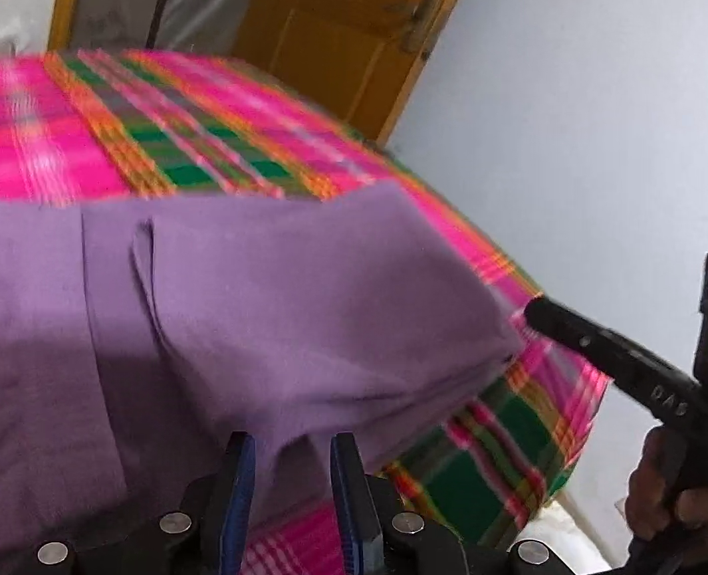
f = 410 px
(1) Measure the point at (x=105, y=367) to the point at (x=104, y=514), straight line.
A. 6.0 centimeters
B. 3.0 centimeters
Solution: A
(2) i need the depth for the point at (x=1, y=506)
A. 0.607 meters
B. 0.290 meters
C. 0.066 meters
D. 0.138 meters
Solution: C
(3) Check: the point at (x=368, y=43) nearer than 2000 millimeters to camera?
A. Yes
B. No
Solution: A
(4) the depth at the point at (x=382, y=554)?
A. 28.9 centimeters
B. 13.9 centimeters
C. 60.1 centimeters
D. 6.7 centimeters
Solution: D
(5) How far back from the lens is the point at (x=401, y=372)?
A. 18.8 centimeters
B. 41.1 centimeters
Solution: A
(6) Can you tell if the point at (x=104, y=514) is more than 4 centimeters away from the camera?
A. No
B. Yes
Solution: B
